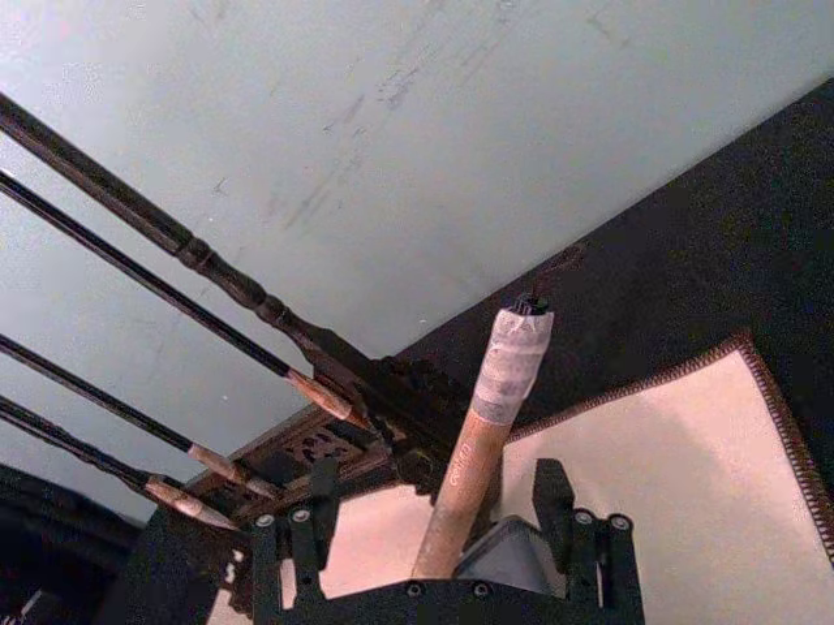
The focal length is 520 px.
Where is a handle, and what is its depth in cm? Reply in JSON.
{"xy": [472, 442], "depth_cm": 14.6}
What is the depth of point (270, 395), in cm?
59.8
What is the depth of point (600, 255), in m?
0.346
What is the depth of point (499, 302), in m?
0.413
